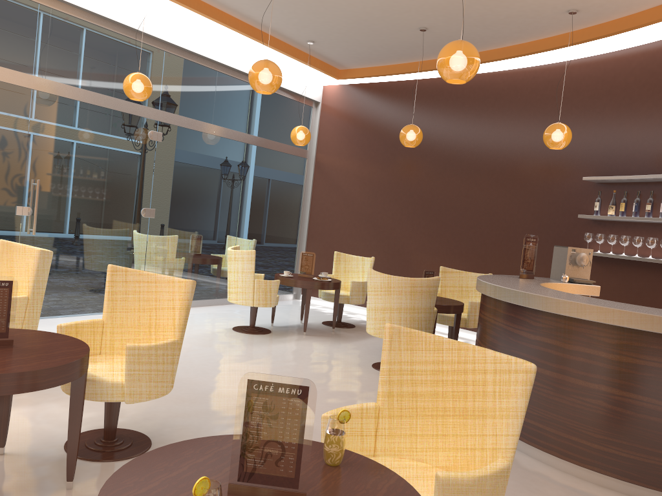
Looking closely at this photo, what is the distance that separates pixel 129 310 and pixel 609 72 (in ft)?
20.0

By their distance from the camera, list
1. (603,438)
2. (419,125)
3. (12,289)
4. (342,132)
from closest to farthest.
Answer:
(12,289), (603,438), (419,125), (342,132)

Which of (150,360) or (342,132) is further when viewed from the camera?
(342,132)

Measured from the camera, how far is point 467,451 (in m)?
2.31

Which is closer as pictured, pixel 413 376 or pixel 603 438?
pixel 413 376

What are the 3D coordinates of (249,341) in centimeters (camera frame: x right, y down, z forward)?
(-92, 105, 643)

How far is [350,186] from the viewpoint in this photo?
9.66 meters

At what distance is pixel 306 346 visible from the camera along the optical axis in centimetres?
651

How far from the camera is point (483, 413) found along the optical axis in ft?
7.43

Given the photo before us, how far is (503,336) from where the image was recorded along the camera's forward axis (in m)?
4.15

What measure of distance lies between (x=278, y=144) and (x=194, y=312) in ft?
10.4

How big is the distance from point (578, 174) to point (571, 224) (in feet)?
2.03

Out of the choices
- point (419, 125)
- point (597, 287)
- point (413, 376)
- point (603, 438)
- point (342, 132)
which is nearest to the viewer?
point (413, 376)

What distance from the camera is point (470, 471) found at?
1860 millimetres

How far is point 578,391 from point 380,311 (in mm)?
2311

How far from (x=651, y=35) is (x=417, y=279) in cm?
393

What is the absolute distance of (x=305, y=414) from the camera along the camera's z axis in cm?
151

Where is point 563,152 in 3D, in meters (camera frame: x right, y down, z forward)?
(2.95, -1.21, 7.27)

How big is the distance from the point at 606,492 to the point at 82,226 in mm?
5895

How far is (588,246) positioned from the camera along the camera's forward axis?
6895 mm

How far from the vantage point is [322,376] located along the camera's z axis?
5.33 metres

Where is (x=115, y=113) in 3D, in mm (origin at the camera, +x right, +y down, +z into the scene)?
(-2601, -1626, 6916)

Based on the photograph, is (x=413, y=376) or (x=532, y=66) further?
(x=532, y=66)
